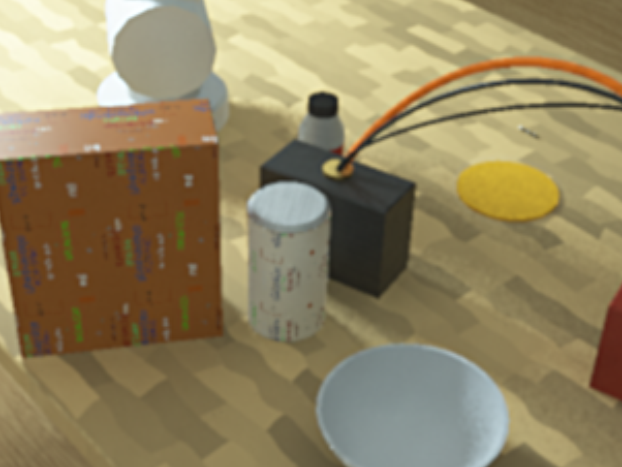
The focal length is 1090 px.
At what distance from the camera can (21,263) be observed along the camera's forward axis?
2.729 ft

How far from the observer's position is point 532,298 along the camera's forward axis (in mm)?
966

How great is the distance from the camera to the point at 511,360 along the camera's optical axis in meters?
0.90

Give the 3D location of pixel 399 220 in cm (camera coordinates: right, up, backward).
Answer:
(7.7, 1.2, -93.4)

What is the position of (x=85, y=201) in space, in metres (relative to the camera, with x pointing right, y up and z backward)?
(-0.166, 0.024, -0.809)

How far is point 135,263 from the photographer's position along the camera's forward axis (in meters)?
0.85

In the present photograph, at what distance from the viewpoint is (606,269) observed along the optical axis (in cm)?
100.1

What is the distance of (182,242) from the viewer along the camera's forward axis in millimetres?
849

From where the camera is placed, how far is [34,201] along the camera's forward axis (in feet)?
2.63

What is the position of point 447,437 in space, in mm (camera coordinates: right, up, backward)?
(104, -154, -827)

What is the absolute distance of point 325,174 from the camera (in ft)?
3.07

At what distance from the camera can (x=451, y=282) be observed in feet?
3.22
